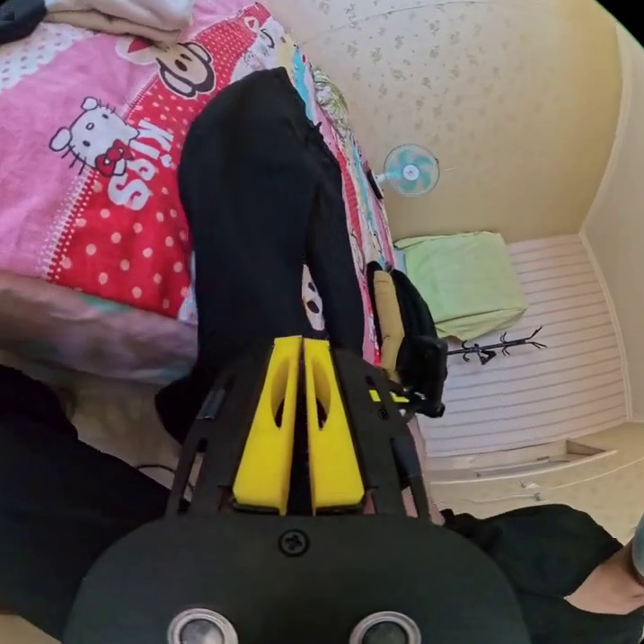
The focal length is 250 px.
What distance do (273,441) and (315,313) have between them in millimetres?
337

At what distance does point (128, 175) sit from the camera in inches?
5.99

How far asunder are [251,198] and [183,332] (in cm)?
18.1

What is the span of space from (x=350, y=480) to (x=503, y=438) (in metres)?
2.748

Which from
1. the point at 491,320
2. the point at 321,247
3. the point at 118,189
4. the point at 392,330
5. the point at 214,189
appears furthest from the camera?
the point at 491,320

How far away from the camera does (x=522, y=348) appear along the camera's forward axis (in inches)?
78.71

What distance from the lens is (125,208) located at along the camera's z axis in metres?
0.151

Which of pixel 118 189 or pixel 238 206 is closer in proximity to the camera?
pixel 118 189

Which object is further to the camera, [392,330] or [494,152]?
[494,152]

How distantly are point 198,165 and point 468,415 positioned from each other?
2676 mm

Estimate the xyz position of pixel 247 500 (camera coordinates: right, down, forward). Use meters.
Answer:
(-0.020, 0.047, 0.055)

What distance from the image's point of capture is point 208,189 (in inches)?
8.73

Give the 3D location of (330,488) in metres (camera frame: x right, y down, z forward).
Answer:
(0.003, 0.045, 0.060)

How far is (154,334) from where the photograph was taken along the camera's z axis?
187 millimetres

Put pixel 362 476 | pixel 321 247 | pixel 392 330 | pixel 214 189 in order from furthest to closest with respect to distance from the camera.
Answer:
pixel 392 330
pixel 321 247
pixel 214 189
pixel 362 476

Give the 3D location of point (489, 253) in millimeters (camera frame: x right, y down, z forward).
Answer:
(1561, -665, 2067)

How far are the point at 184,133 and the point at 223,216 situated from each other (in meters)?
0.115

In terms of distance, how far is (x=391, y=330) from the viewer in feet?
2.310

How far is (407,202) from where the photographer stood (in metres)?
1.922

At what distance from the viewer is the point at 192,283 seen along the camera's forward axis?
209 mm

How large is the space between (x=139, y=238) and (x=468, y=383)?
2.640m

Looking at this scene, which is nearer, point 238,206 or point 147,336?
point 147,336

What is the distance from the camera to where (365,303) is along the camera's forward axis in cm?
68.0
